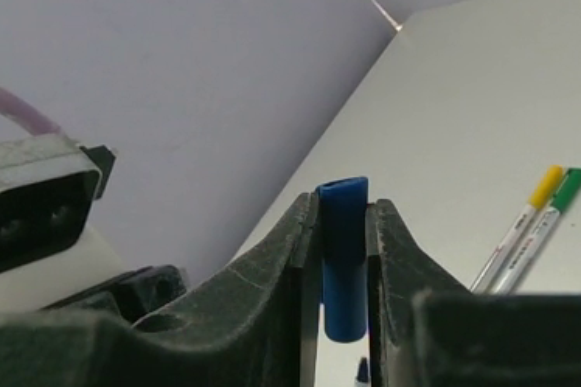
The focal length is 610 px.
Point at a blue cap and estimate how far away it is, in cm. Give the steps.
Position in the image: (340, 198)
Edge pixels: (342, 181), (342, 342)
Apparent size = 342 - 181 = 161 px
Actual size ≈ 4.1 cm
Distance from the camera = focal length · actual size / apparent size = 610 · 4.1 / 161 = 15.5 cm
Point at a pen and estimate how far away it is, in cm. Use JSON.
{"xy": [555, 171], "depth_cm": 50.9}
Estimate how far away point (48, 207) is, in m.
0.211
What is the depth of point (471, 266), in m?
0.510
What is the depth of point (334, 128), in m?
0.876
